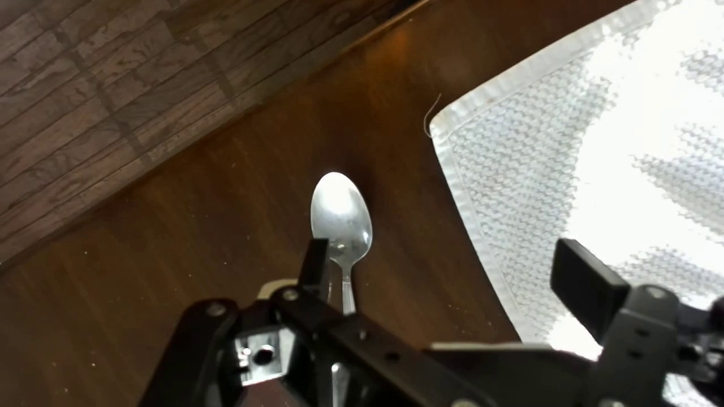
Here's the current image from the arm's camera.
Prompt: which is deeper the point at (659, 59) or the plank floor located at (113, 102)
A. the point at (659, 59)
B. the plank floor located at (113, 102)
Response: B.

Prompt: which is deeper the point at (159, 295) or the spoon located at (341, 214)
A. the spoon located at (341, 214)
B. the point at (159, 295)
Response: B.

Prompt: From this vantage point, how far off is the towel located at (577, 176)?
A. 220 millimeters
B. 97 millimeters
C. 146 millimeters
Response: A.

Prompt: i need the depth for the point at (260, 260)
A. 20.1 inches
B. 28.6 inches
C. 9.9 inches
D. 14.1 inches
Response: C.

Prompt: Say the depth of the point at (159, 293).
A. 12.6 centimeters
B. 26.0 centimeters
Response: B.

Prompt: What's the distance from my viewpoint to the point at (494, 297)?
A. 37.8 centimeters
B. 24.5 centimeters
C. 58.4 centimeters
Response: B.

